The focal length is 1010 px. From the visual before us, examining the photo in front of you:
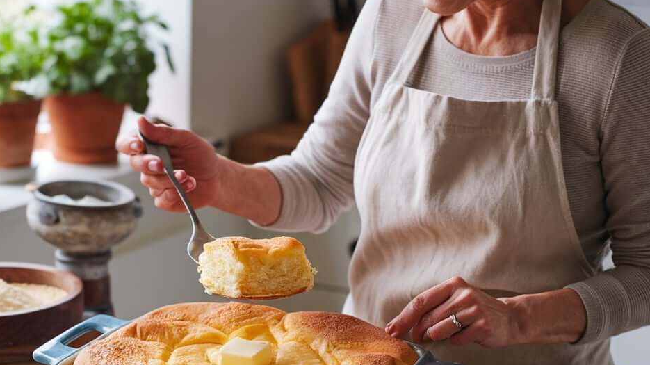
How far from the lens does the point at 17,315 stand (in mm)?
1488

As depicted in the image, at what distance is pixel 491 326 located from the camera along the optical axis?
1318 millimetres

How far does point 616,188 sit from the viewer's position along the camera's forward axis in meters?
1.46

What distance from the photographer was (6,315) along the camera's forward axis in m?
1.49

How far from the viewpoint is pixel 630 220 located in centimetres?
147

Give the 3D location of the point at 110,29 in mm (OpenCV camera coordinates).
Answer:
(-532, -379, 2501)

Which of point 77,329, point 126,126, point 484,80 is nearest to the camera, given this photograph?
point 77,329

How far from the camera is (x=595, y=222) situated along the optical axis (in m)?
1.52

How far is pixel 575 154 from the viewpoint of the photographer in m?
1.47

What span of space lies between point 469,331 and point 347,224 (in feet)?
5.22

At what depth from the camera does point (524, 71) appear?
1511mm

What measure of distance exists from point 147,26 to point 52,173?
542mm

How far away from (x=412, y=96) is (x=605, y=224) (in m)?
0.34

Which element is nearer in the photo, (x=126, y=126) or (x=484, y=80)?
(x=484, y=80)

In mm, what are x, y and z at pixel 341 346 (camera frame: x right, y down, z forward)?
(21, 206, 1275)

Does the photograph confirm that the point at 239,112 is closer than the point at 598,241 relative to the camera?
No

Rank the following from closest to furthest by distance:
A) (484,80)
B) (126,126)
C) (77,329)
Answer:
(77,329)
(484,80)
(126,126)

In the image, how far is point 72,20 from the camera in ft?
8.11

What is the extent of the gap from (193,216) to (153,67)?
1.18m

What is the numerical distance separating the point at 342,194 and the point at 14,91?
956 millimetres

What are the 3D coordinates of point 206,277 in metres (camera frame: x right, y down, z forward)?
(-0.16, 0.13, 1.32)

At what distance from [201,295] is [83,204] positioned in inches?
49.2

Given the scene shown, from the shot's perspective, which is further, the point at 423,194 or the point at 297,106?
the point at 297,106
